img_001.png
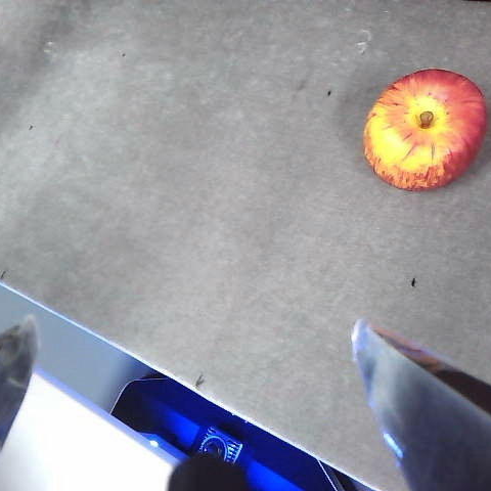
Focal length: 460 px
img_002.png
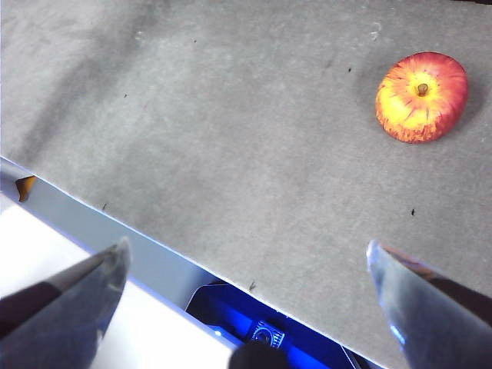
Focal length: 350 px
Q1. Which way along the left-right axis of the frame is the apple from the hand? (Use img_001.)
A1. right

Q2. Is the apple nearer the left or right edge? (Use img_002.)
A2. right

